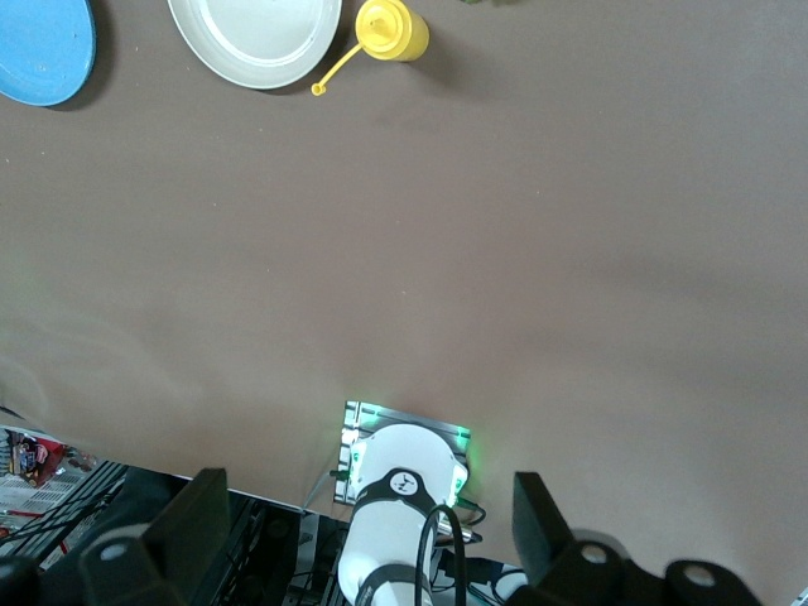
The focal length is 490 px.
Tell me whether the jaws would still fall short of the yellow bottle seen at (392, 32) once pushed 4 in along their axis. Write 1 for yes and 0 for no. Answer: 1
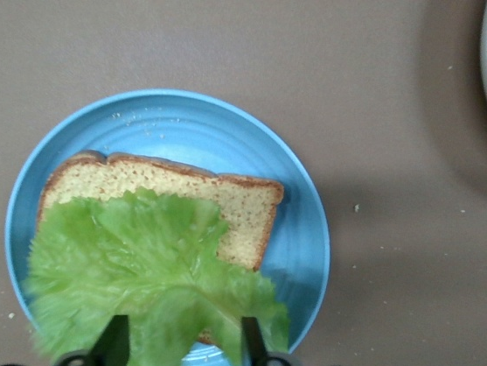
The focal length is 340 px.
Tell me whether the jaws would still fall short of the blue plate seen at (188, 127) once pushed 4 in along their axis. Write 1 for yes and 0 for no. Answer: 0
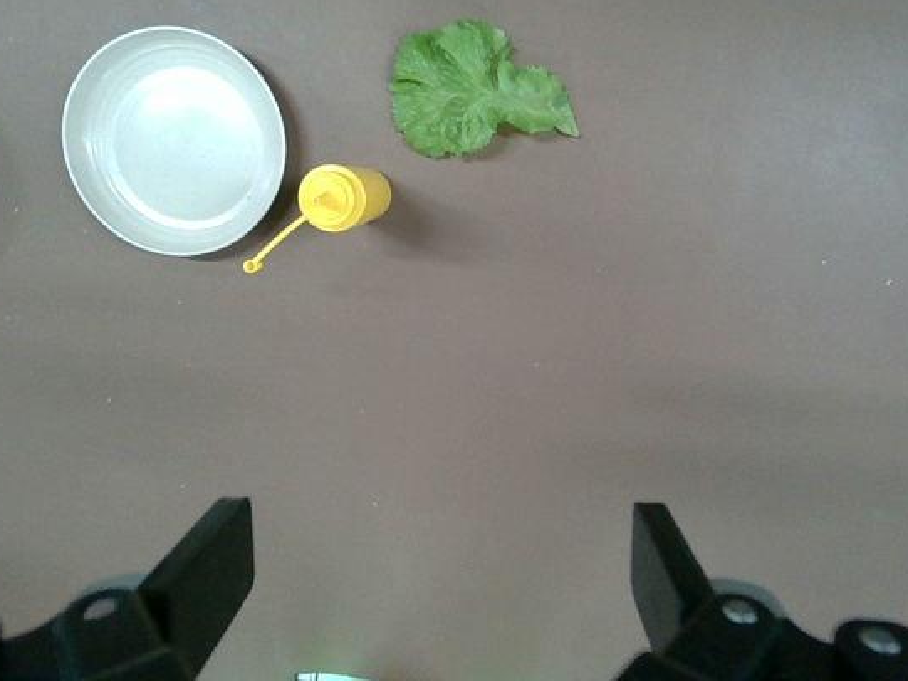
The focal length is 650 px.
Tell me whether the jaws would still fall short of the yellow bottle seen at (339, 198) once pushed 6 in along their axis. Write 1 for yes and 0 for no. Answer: 1
